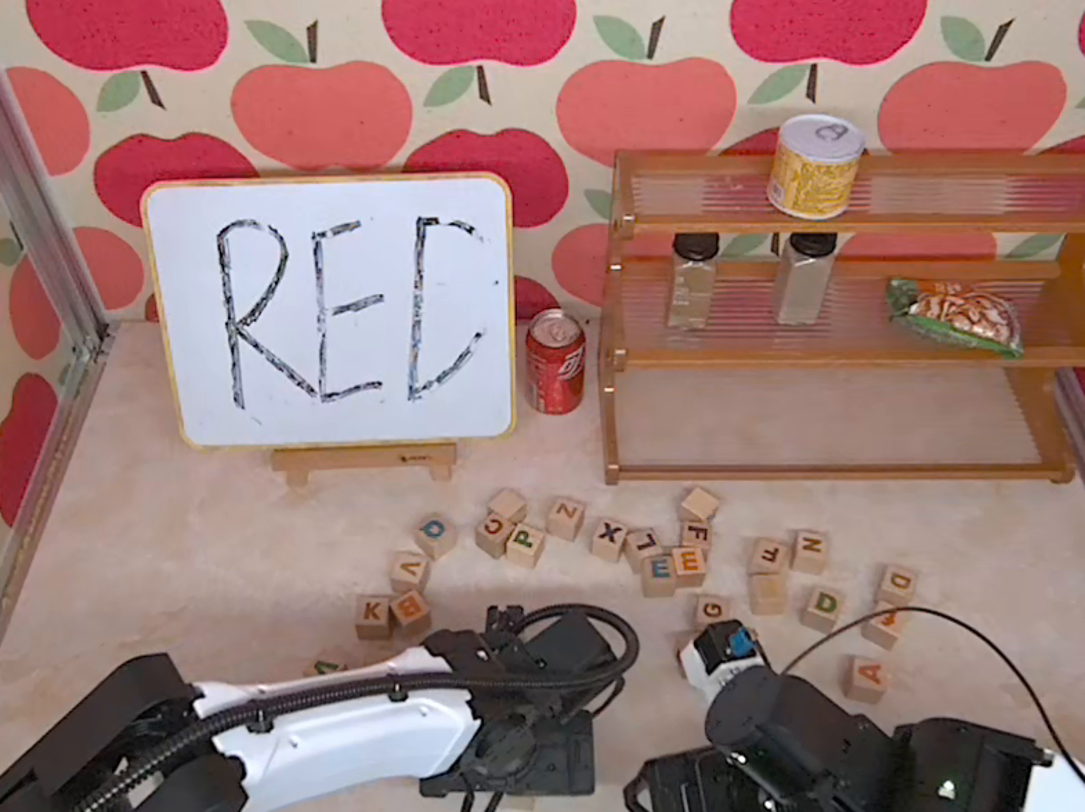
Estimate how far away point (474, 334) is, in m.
1.01
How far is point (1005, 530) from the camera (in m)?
1.05
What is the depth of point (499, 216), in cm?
96.1
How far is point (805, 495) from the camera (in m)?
1.07
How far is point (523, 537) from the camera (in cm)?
100.7
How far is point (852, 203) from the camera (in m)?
0.92
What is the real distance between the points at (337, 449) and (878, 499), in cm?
57.1
